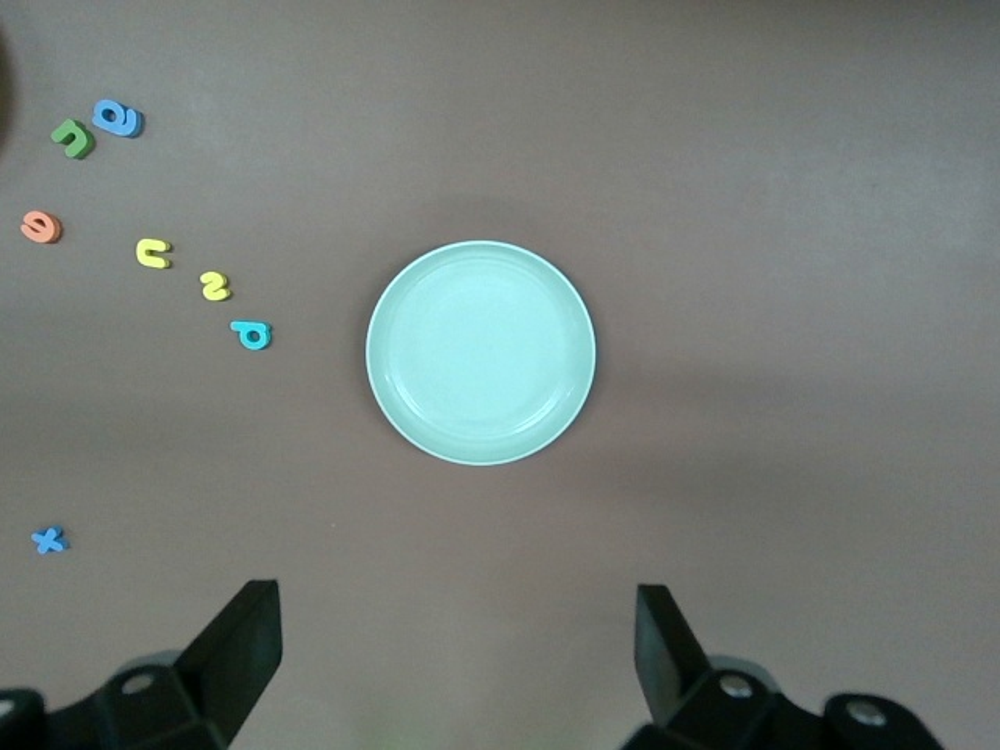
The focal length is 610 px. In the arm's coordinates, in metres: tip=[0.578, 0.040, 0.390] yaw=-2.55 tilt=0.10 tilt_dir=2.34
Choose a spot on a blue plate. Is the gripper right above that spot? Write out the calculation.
Blue plate: at (480, 358)
Spot straight below the gripper: (479, 353)
Error right in the picture ≈ 0.001 m
Error up in the picture ≈ -0.006 m
Picture right, in the arm's axes = (cos(yaw), sin(yaw)) = (cos(-2.55), sin(-2.55)) = (-0.830, -0.558)
Picture up, in the arm's axes = (-sin(yaw), cos(yaw)) = (0.558, -0.830)
Move = error right · picture right + error up · picture up = 0.001 · (-0.830, -0.558) + (-0.006) · (0.558, -0.830) = (-0.004, 0.004) m
Goal = tip + move = (0.578, 0.040) + (-0.004, 0.004) = (0.574, 0.044) m
Distance to move = √((-0.004)² + 0.004²) = 0.006 m
Lined up (within 0.02 m)? 0.006 < 0.02, so yes
